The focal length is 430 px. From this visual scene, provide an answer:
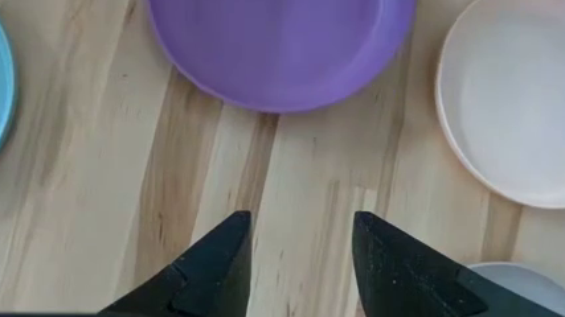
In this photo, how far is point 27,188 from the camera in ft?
0.976

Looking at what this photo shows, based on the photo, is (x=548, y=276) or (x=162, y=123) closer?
(x=162, y=123)

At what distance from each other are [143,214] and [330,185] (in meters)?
0.141

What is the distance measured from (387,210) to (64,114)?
254mm

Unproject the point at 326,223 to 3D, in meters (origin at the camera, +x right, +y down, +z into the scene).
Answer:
(0.033, 0.050, 0.330)

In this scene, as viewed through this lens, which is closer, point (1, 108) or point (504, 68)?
point (1, 108)

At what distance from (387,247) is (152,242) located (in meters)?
0.255

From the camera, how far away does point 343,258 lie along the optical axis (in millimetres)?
329

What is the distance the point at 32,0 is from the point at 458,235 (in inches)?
14.77

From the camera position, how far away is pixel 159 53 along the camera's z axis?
32.3 centimetres

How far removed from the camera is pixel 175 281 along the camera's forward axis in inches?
2.65

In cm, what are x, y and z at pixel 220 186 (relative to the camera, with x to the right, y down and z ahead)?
(-4.7, 2.1, 32.0)

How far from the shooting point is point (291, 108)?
315 mm

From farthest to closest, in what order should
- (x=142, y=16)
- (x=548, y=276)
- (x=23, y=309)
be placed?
(x=548, y=276)
(x=142, y=16)
(x=23, y=309)

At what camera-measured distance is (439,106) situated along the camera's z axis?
0.334 m

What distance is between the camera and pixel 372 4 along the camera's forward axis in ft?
1.103

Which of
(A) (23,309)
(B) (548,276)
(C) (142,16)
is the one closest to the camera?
(A) (23,309)

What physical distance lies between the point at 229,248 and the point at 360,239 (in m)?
0.032

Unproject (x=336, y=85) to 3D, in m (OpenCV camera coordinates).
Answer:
(0.041, -0.056, 0.327)

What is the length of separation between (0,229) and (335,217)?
0.241 meters

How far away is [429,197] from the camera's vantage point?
34.5 centimetres

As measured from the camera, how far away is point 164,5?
303 millimetres
